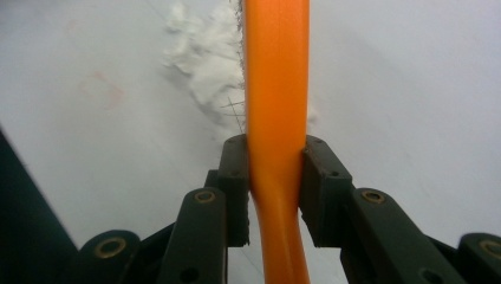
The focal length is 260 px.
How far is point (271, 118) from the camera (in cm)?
8.8
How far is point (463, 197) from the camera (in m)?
0.217
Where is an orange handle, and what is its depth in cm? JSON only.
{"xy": [277, 18], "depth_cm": 8.1}
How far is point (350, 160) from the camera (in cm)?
23.0
